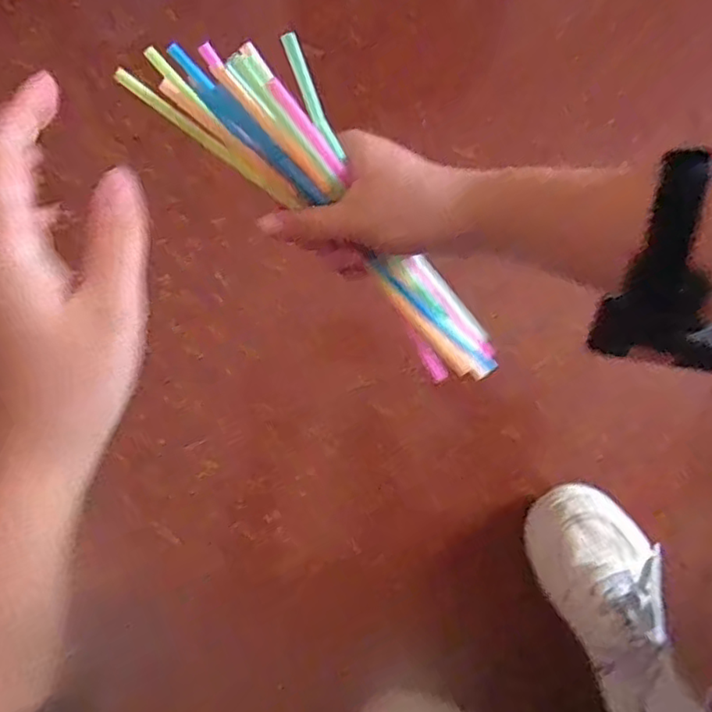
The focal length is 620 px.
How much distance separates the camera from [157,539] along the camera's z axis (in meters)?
0.57

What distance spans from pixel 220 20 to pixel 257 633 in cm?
68.6

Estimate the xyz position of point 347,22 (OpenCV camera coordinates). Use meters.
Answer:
(-0.011, -0.428, 0.793)

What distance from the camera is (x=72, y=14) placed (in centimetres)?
67.4

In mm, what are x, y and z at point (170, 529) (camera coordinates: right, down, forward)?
(-173, 162, 576)

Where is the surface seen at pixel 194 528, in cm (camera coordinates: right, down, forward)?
(-15.3, 16.3, 58.4)

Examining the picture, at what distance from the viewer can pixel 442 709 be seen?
1.779 ft

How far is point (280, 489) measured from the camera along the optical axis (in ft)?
2.03

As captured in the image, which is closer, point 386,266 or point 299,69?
point 299,69

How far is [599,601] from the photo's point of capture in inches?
20.87

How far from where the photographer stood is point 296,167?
0.34 m

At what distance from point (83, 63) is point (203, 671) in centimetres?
64.3

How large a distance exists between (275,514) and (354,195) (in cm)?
37.2

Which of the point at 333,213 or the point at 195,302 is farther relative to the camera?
the point at 195,302

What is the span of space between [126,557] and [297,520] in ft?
0.53

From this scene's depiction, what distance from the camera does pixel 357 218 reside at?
342 millimetres

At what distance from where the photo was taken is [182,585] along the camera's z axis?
56.2 centimetres

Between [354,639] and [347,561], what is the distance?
0.07 metres

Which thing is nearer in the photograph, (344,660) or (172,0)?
(344,660)

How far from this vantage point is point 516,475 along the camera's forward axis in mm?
623

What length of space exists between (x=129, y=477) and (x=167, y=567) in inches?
3.50

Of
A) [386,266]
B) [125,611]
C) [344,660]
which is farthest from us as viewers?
[344,660]

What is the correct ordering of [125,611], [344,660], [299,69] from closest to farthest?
1. [299,69]
2. [125,611]
3. [344,660]
